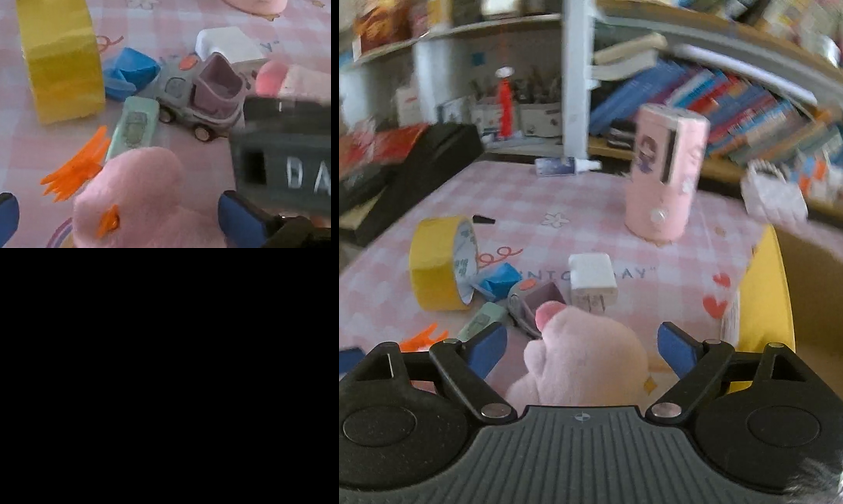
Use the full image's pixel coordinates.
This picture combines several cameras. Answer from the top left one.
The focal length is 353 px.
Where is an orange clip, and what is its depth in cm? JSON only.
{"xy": [79, 171], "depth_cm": 16.7}
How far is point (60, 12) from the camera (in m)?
0.202
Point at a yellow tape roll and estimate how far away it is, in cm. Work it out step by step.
Pixel: (60, 56)
Opposite edges: (24, 61), (98, 47)
Size in pixels = √((98 - 24)² + (61 - 47)²) = 75 px
Real size ≈ 4.3 cm
Distance = focal length · real size / size in pixels = 353 · 4.3 / 75 = 20.2 cm
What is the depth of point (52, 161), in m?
0.224
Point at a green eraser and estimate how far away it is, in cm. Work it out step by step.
Pixel: (135, 128)
Opposite edges: (115, 126), (152, 139)
Size in pixels = √((152 - 115)² + (139 - 126)²) = 39 px
Real size ≈ 2.5 cm
Distance = focal length · real size / size in pixels = 353 · 2.5 / 39 = 22.6 cm
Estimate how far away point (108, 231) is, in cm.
14.2
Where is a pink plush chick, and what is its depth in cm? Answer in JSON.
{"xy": [147, 220], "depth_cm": 14.6}
